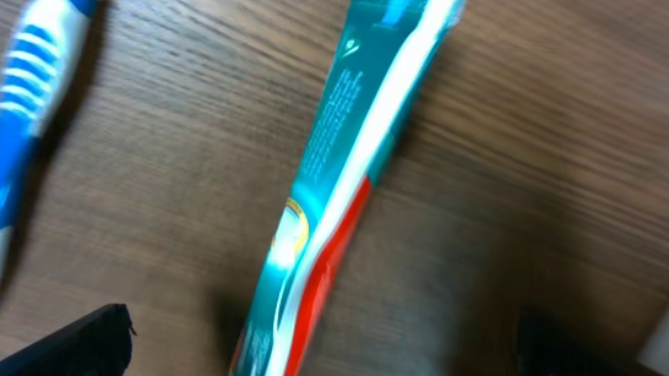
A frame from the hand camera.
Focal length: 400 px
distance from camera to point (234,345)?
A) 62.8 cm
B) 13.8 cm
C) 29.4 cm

B

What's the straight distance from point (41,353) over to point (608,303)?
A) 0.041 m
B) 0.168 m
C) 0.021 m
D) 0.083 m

B

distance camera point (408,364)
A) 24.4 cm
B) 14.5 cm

B

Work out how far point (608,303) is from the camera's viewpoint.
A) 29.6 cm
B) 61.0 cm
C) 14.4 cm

C

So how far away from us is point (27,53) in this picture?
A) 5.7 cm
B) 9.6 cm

B

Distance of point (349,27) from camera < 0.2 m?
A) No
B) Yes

B

